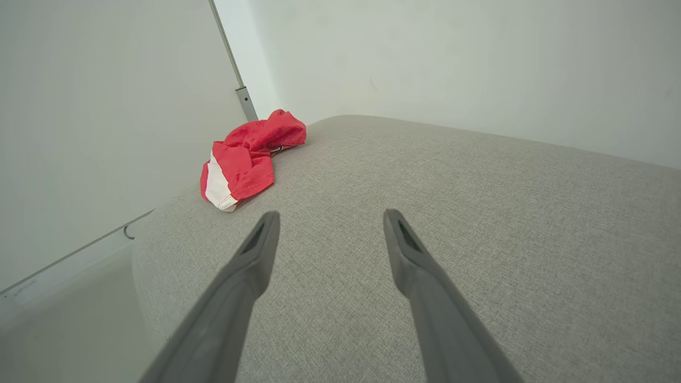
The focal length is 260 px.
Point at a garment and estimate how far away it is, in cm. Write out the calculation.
Location: (237, 174)
Opposite edges: (201, 191), (302, 123)
Apparent size = √((302 - 201)² + (191 - 123)²) = 122 px
Physical size ≈ 20.0 cm
Distance = focal length · physical size / apparent size = 260 · 20.0 / 122 = 42.6 cm
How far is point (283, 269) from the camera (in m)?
0.246
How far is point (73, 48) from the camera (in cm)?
68.6
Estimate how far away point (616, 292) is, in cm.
15.4
